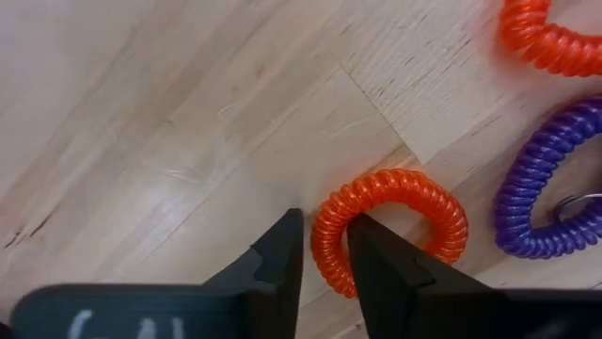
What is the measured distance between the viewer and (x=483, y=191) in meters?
0.099

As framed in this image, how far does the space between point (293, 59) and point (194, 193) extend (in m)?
0.052

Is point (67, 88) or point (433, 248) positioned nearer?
point (67, 88)

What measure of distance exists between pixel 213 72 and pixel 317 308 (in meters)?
0.097

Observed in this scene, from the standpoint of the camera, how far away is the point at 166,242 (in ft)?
0.348

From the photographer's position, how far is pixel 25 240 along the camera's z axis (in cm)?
10.5

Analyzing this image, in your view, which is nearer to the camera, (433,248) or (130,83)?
(130,83)

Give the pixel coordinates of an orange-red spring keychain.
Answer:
[390, 231]

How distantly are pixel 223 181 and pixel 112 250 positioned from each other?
0.168ft

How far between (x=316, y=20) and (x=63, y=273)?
12.5 cm

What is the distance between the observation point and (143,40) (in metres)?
0.077

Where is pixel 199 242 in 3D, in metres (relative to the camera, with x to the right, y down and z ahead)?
(-0.036, 0.024, 0.106)

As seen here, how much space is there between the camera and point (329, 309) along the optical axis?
0.124 m

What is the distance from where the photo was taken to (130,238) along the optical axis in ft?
0.346

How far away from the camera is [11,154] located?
0.091 metres

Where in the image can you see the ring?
(324, 247)

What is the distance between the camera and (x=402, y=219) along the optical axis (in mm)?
104

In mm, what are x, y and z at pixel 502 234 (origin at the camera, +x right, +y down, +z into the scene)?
(66, 20, 100)
